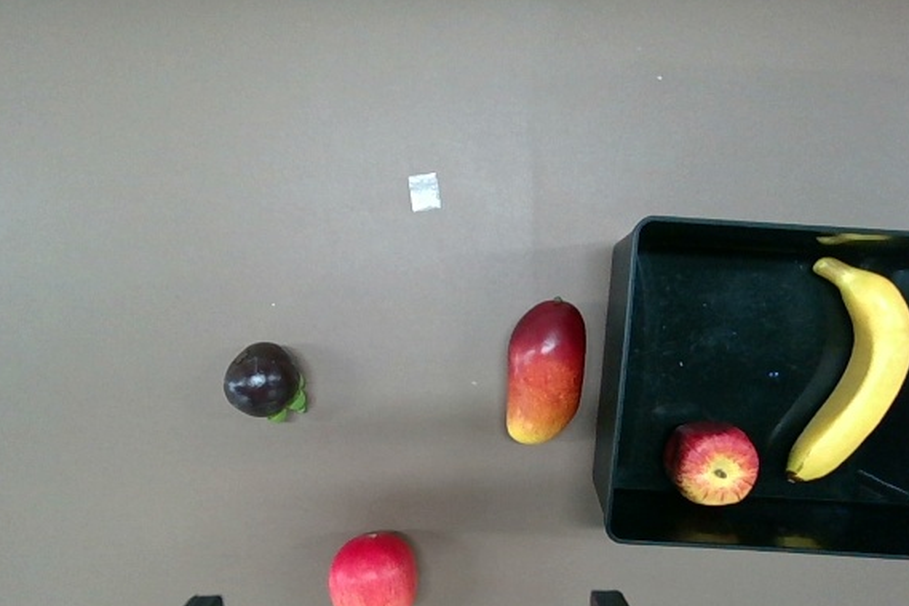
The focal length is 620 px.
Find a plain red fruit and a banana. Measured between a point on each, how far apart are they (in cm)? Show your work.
Plain red fruit: at (373, 573), depth ~ 51.3 cm
Banana: at (858, 402), depth ~ 51.0 cm
Gap across the image ~ 42.7 cm
Depth gap = 51.3 - 51.0 = 0.3 cm
Total distance = sqrt(gap across the image**2 + depth gap**2) = sqrt(42.7**2 + 0.3**2) = 42.7 cm
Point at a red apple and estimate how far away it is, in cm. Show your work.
Position in the image: (710, 458)
Edges: (710, 421), (710, 504)
Apparent size = 504 - 421 = 83 px
Physical size ~ 6.7 cm
Depth = focal length * physical size / apparent size = 620 * 6.7 / 83 = 50.0 cm
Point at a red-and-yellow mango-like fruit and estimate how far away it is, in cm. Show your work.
Position in the image: (547, 341)
Edges: (544, 442), (548, 302)
Apparent size = sqrt((548 - 544)**2 + (442 - 302)**2) = 140 px
Physical size ~ 11.5 cm
Depth = focal length * physical size / apparent size = 620 * 11.5 / 140 = 50.9 cm
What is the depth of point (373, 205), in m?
0.527
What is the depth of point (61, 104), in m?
0.521
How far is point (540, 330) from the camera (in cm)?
49.2
